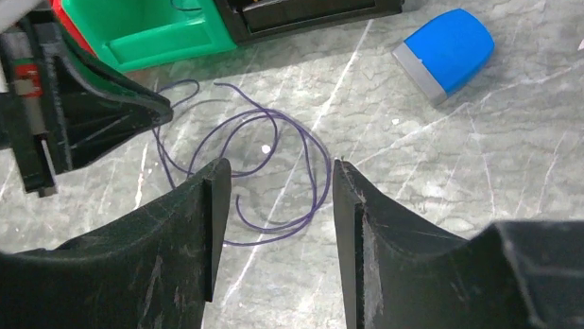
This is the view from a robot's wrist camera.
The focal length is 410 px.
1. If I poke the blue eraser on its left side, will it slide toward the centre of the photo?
no
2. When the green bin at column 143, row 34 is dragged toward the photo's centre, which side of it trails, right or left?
left
